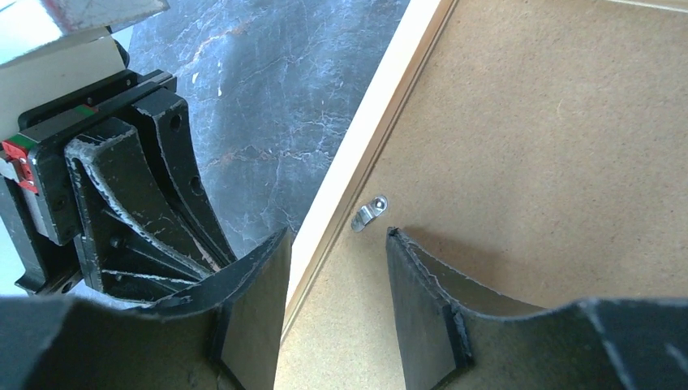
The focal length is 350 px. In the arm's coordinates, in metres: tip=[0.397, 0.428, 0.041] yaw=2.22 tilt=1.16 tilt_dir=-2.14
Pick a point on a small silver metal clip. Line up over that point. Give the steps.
Small silver metal clip: at (369, 213)
Spot straight below the gripper: (376, 237)
Gap right in the picture ≈ -0.003 m
Gap up in the picture ≈ 0.012 m
Picture right, in the arm's axes = (cos(yaw), sin(yaw)) = (cos(2.22), sin(2.22)) = (-0.605, 0.797)
Picture up, in the arm's axes = (-sin(yaw), cos(yaw)) = (-0.797, -0.605)
Move = gap right * picture right + gap up * picture up = -0.003 * (-0.605, 0.797) + 0.012 * (-0.797, -0.605) = (-0.008, -0.010) m
New position = tip + move = (0.397, 0.428) + (-0.008, -0.010) = (0.389, 0.418) m
Distance to move = sqrt((-0.008)^2 + (-0.010)^2) = 0.013 m
Lined up before the move (within 0.02 m)? 0.013 < 0.02, so yes
